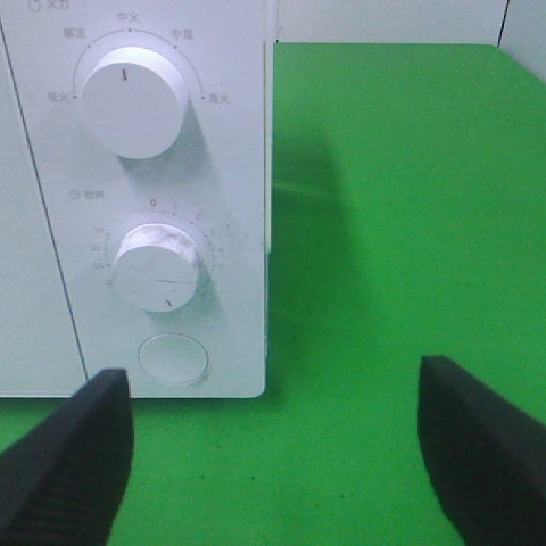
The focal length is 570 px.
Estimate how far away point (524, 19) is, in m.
0.856
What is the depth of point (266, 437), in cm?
30.5
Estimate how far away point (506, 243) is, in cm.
46.2
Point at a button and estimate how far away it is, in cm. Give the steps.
Location: (174, 358)
Endpoints: (138, 359), (208, 359)
Size in pixels = 208 − 138 = 70 px
Physical size ≈ 3.6 cm
Depth = focal length × physical size ÷ size in pixels = 570 × 3.6 ÷ 70 = 29.3 cm
